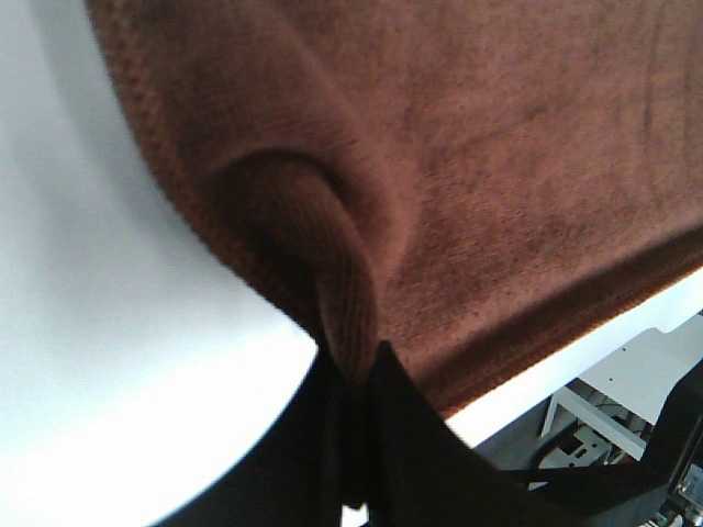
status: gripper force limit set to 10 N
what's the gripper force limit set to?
10 N

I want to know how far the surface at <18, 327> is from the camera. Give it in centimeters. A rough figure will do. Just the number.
10

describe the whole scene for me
a reddish-brown cloth lies on a plain white surface, with one part folded over. dark gripper fingers reach in from the bottom and meet the fold. some black and white equipment shows in the lower right corner.

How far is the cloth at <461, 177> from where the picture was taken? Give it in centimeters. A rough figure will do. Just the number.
16

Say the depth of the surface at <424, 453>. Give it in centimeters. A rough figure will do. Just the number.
8

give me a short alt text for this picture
gripper at a folded brown cloth

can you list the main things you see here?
brown cloth, white surface, black gripper

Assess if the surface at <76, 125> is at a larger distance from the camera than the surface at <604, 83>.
nope

